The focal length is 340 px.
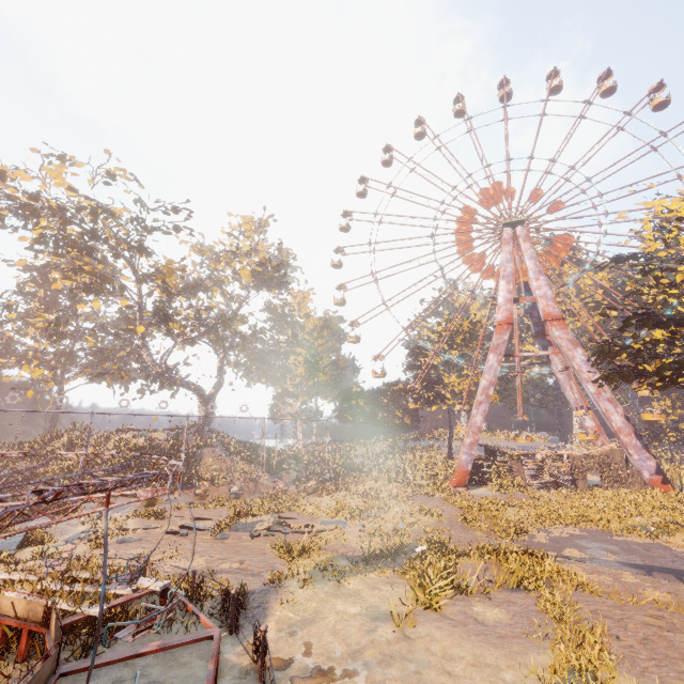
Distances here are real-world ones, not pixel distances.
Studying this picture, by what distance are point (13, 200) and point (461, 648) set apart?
119ft

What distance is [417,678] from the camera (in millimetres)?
6984

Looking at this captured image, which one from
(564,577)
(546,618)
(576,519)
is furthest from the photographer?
(576,519)

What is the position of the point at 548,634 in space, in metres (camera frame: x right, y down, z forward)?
(5.08, 7.18, 8.40)

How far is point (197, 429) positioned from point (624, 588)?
123ft

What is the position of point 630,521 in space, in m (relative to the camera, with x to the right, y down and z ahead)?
(16.70, 10.38, 19.83)

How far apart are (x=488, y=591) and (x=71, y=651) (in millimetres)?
10678

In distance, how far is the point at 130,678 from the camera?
677cm

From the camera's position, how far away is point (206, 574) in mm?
11477

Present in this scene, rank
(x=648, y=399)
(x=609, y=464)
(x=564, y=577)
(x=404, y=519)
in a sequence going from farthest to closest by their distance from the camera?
(x=648, y=399), (x=609, y=464), (x=404, y=519), (x=564, y=577)

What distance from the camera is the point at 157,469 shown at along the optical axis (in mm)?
29453

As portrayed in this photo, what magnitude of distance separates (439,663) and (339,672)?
7.17 feet

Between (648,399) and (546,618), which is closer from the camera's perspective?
(546,618)

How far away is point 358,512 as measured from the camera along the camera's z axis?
20.8m

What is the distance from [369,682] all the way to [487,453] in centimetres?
2947

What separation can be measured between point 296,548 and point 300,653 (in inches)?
264

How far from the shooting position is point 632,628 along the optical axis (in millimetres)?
8664

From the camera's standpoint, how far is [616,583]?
10469 mm

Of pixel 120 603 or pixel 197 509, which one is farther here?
pixel 197 509

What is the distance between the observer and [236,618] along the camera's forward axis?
8.34 metres

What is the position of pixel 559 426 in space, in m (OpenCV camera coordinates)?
(39.33, 15.36, 61.84)

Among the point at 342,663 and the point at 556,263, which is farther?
the point at 556,263

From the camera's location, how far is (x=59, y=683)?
665 cm
